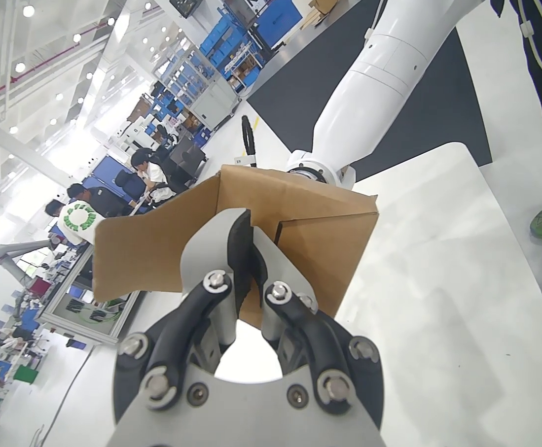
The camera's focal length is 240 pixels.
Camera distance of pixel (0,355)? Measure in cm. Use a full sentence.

Along the camera's viewing axis, pixel (0,355) is 437 centimeters out.

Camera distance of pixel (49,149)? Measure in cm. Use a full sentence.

Along the camera's viewing axis, pixel (49,149) is 558 centimeters out.

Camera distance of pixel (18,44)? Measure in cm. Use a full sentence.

Along the camera's viewing axis, pixel (18,44) is 449 centimeters out.

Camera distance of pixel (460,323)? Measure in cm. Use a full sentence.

Along the camera's viewing axis, pixel (460,323) is 32 centimeters out.

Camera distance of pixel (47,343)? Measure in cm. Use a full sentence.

Along the camera's viewing axis, pixel (47,343) is 494 centimeters out.

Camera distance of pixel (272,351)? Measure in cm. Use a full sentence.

Along the camera's viewing axis, pixel (272,351) is 48 centimeters out.

